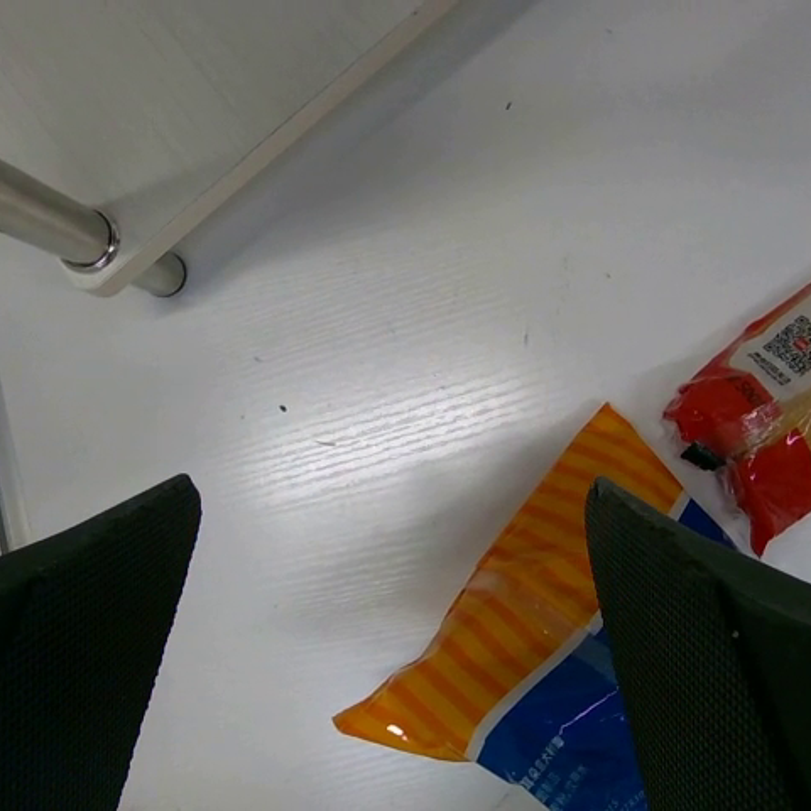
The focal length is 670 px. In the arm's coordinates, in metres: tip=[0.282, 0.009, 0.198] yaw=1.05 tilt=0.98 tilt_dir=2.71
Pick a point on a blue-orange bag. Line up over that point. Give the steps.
Blue-orange bag: at (533, 661)
Going straight down, the gripper lands at: (452, 477)
Offset right in the picture ≈ 0.037 m
Offset up in the picture ≈ -0.068 m
Picture right, in the arm's axes = (cos(yaw), sin(yaw)) = (cos(1.05), sin(1.05)) = (0.498, 0.867)
Picture up, in the arm's axes = (-sin(yaw), cos(yaw)) = (-0.867, 0.498)
Move = offset right × picture right + offset up × picture up = 0.037 × (0.498, 0.867) + (-0.068) × (-0.867, 0.498) = (0.077, -0.002) m
New position = tip + move = (0.282, 0.009) + (0.077, -0.002) = (0.359, 0.007) m
Distance to move = √(0.077² + (-0.002)²) = 0.077 m
Lined up before the move (within 0.02 m)? 0.077 ≥ 0.02, so no
